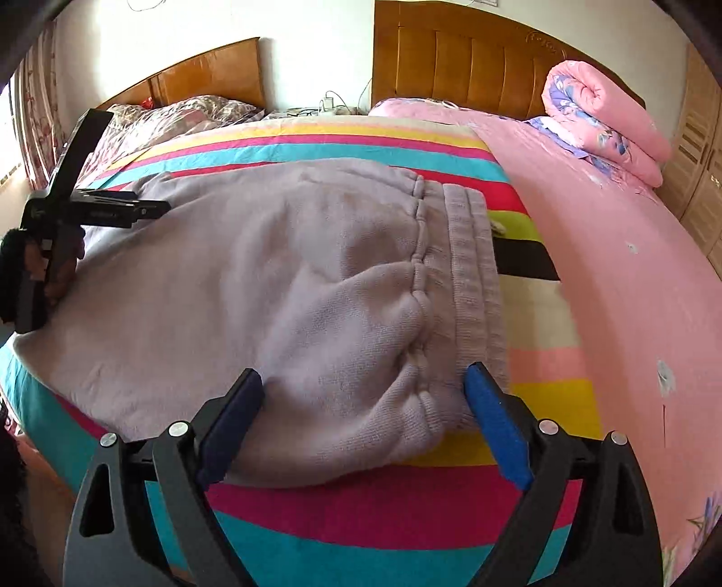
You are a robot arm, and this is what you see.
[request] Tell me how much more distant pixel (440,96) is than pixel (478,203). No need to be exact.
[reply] 34 inches.
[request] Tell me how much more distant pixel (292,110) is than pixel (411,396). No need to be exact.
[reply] 44 inches.
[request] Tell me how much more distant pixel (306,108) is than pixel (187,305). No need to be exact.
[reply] 44 inches.
